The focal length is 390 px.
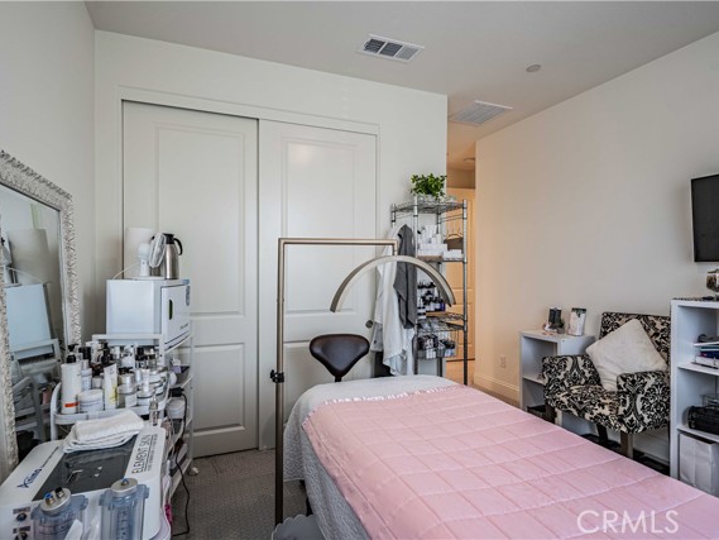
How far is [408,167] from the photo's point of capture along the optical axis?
10.9 feet

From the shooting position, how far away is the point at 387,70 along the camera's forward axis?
3004 millimetres

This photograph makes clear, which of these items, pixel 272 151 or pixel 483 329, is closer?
pixel 272 151

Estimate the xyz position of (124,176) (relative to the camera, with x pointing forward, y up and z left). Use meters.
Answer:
(2.49, 0.61, 1.54)

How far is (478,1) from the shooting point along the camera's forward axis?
2218 mm

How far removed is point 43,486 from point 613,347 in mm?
3206

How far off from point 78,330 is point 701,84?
3.93 metres

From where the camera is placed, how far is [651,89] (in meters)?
2.88

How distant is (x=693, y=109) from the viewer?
2661mm

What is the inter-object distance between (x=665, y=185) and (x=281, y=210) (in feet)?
8.93

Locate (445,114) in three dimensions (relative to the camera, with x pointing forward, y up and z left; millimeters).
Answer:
(3477, 1372, -751)

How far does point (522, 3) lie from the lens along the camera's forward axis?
2.24 m

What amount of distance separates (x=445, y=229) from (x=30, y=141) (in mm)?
3027

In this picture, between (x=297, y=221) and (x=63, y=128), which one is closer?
(x=63, y=128)

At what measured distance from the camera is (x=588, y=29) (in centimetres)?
250

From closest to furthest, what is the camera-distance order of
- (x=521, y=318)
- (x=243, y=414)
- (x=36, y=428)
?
(x=36, y=428) < (x=243, y=414) < (x=521, y=318)

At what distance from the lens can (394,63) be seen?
115 inches

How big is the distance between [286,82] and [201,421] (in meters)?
2.54

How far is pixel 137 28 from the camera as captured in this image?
238cm

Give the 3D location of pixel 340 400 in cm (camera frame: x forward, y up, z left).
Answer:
(185, -62, 9)

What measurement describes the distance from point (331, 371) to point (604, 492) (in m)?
1.49

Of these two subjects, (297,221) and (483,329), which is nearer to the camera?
(297,221)

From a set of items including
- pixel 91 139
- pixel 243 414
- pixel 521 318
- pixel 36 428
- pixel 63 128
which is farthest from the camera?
pixel 521 318
